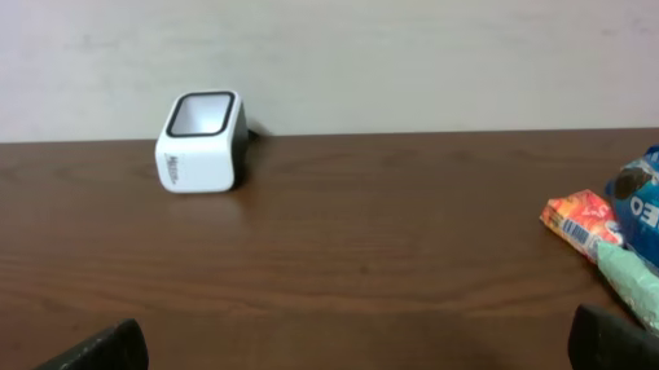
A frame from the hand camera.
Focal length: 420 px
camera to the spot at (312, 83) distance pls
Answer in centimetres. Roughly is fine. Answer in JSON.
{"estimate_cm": 58}

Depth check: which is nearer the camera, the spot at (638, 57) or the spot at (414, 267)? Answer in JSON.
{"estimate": "spot at (414, 267)"}

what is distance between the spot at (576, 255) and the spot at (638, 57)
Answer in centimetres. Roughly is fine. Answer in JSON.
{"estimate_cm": 34}

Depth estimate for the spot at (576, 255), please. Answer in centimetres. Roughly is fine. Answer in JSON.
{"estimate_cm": 36}

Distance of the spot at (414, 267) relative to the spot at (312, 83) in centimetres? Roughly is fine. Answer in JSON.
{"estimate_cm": 32}

